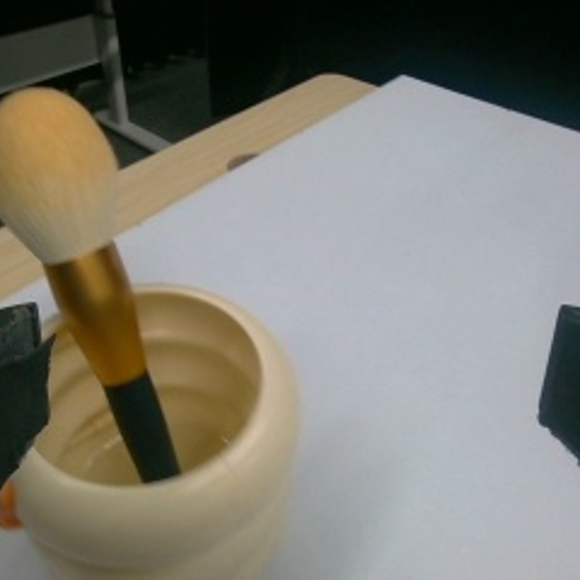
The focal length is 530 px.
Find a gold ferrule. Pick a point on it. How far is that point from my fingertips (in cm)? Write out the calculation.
Where the fingertips would meet: at (294, 319), depth ~ 11.2 cm
Gold ferrule: at (88, 281), depth ~ 16.1 cm
Ahead = object depth - fingertip depth = 16.1 - 11.2 = 4.9 cm
Right of the fingertips ~ -5.9 cm
Down from the fingertips ~ -0.9 cm
Straight-line distance = sqrt(ahead**2 + right**2 + down**2) = sqrt(4.9**2 + (-5.9)**2 + (-0.9)**2) = 7.7 cm
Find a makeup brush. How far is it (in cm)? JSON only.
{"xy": [44, 151], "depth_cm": 15.1}
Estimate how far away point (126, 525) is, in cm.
14.4
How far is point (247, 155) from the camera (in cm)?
50.2
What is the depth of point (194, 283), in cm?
33.8
